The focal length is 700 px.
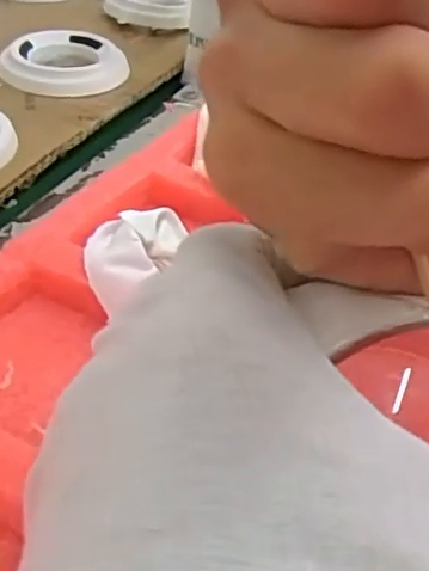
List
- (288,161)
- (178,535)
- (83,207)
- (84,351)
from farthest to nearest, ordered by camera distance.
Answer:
(83,207)
(84,351)
(288,161)
(178,535)

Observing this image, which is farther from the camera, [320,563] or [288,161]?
[288,161]

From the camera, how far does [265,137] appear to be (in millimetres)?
121

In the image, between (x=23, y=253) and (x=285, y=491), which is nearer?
(x=285, y=491)

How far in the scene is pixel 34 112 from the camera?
1.150 ft

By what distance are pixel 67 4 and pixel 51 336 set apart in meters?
0.34

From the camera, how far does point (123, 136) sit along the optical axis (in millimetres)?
356

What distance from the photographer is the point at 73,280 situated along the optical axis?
0.23 metres

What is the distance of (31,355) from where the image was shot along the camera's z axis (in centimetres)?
21.3

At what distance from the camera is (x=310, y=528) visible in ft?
0.30

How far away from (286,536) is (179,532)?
0.01 m

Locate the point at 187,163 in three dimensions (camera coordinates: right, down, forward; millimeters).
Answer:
(-11, -51, 286)

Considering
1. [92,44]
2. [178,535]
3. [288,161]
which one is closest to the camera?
[178,535]

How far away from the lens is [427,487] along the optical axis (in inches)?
4.01

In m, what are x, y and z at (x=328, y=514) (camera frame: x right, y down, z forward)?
(0.015, 0.029, 0.093)

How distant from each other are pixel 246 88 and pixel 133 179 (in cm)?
15.0

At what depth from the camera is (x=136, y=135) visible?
1.176ft

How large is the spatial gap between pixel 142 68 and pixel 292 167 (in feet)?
1.02

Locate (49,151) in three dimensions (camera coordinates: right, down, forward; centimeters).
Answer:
(-7.8, -6.4, 32.5)

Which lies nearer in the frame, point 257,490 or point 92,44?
point 257,490

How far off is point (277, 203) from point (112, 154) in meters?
0.23

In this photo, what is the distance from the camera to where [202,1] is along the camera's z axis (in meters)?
0.38
